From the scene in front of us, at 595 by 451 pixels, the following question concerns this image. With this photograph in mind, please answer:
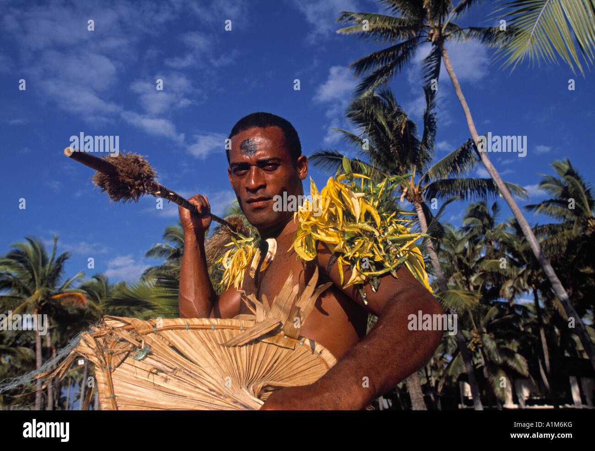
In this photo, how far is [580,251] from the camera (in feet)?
61.8

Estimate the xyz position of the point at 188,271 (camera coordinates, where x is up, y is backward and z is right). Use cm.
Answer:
(-27, -253, -63)

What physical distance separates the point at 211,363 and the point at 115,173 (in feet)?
3.50

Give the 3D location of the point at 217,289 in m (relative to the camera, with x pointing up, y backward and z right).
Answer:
(-0.65, -4.37, -0.80)

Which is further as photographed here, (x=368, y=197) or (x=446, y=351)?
(x=446, y=351)

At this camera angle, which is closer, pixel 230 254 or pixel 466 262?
pixel 230 254

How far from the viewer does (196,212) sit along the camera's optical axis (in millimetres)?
2605

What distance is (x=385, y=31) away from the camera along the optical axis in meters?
14.3

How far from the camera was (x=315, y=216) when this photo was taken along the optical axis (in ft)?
5.63

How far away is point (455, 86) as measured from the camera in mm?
12812

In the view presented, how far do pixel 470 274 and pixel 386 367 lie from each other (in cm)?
2864

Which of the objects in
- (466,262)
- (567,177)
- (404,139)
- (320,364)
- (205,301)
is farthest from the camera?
(466,262)

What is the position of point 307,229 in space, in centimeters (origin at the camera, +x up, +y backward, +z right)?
(-2, -173, 4)

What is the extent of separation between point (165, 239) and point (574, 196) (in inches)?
914

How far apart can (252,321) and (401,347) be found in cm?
54

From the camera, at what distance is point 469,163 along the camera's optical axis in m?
15.3

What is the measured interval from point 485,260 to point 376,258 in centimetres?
2622

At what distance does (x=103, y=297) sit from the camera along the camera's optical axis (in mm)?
27188

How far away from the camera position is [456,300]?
37.7 ft

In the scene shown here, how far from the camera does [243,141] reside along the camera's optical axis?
2.23m

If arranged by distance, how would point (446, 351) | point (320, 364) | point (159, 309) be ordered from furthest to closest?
point (446, 351) > point (159, 309) > point (320, 364)

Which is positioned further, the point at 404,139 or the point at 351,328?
the point at 404,139

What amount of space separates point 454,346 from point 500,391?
5939 mm
